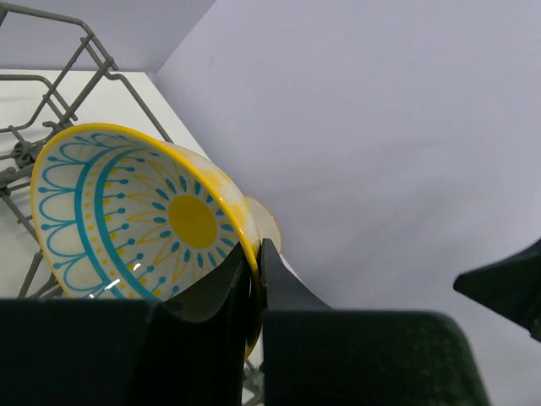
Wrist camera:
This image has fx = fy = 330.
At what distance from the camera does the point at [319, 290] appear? Around 68.3cm.
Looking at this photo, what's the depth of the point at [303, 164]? Around 60.0cm.
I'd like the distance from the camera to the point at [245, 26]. Somewhere near 54.9cm.
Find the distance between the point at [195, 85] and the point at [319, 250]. Around 39.3cm, point to point.
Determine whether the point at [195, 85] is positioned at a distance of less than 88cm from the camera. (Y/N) Y
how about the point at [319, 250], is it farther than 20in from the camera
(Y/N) Y
